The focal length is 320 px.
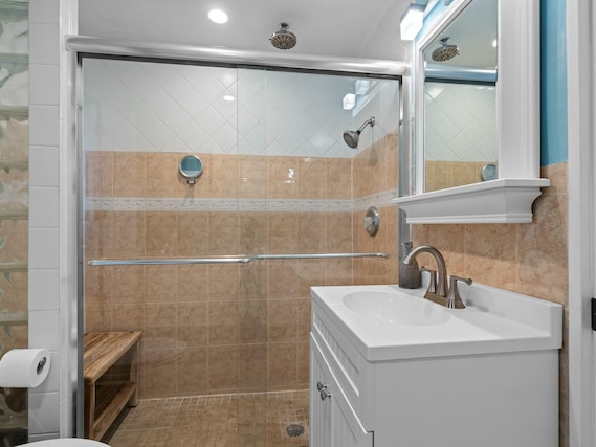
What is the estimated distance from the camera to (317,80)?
161 centimetres

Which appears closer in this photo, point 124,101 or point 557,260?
point 557,260

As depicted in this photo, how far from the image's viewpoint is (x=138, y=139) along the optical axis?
1.53 metres

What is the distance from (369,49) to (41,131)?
67.4 inches

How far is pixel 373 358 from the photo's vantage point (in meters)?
0.66

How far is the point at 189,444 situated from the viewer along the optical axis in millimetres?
1560

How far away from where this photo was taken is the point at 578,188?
67cm

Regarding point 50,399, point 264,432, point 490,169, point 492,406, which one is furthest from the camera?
point 264,432

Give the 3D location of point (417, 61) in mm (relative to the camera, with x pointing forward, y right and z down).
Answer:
(1378, 510, -695)

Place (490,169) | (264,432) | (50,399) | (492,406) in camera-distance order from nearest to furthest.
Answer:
(492,406) < (490,169) < (50,399) < (264,432)

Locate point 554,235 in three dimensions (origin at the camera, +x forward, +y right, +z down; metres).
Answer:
(0.75, 0.59, 0.03)

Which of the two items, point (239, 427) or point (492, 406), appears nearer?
point (492, 406)

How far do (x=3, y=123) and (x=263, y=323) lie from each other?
4.59ft

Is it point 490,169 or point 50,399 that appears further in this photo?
point 50,399

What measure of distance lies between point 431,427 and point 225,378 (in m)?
1.21

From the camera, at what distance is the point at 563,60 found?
0.73m

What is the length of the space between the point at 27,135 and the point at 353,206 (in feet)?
4.75

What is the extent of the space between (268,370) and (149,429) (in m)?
0.63

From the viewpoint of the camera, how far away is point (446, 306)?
3.28ft

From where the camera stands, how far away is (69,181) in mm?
1370

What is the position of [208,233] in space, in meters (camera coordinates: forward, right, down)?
(1.62, -0.45, 0.05)

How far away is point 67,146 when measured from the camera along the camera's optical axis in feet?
4.43

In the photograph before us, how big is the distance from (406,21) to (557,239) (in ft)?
3.39
